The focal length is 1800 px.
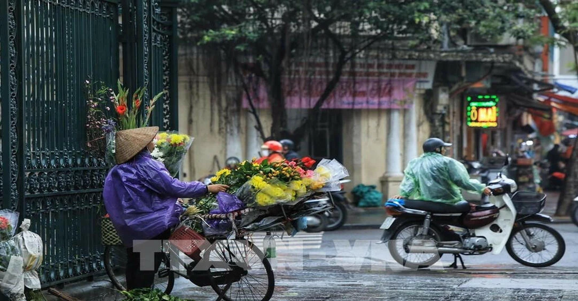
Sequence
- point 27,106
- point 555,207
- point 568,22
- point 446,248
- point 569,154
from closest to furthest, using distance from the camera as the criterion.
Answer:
point 27,106 → point 446,248 → point 568,22 → point 555,207 → point 569,154

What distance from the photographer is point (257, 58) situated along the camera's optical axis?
1519 inches

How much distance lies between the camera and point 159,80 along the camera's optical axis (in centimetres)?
1850

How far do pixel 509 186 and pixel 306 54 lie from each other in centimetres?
1799

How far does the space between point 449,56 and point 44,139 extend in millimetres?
30022

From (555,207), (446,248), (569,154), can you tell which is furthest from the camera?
(569,154)

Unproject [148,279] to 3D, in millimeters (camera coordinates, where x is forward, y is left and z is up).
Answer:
(14687, 1149, -1053)

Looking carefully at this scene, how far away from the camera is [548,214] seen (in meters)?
40.3

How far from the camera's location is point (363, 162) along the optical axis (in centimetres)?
4650

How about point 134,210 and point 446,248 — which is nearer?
point 134,210

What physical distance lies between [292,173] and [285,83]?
2680cm

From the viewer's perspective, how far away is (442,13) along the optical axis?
38.8 metres

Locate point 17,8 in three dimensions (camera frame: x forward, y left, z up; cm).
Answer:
(1370, 206, 108)

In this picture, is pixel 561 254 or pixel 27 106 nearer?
pixel 27 106

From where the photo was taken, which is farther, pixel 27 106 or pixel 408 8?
pixel 408 8

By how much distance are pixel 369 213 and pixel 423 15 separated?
222 inches

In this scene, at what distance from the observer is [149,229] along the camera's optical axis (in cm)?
1414

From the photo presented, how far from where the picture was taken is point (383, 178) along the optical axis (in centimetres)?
4597

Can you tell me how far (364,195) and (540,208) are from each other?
75.7 ft

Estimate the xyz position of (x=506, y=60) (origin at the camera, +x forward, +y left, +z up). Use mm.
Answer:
(45689, -5516, 2283)

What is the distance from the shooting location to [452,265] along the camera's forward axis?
71.1 feet

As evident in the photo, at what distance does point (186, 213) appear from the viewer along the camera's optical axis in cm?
1498

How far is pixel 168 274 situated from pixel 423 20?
22954 millimetres
